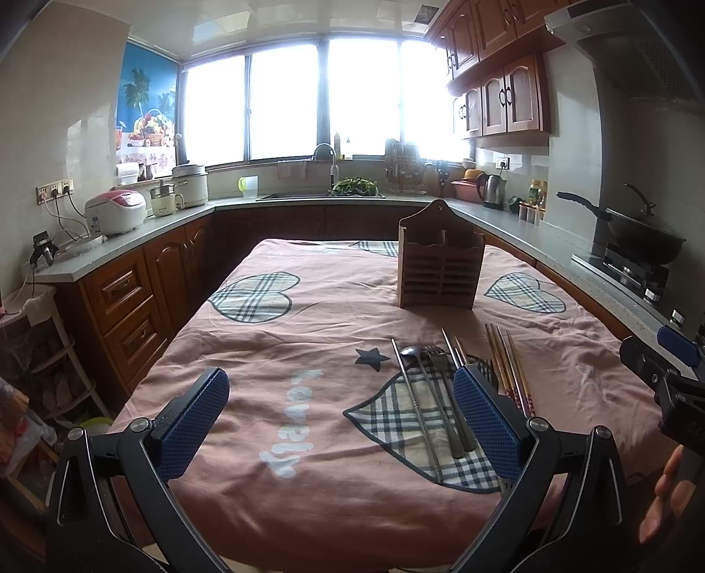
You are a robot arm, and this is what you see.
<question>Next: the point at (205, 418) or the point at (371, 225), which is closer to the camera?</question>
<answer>the point at (205, 418)</answer>
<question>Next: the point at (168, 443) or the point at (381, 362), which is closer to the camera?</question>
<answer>the point at (168, 443)</answer>
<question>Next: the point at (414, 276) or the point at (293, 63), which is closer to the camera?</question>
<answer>the point at (414, 276)</answer>
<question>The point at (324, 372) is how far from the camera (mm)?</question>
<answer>about 321 millimeters</answer>
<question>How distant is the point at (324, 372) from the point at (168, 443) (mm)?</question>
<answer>about 268 millimeters</answer>
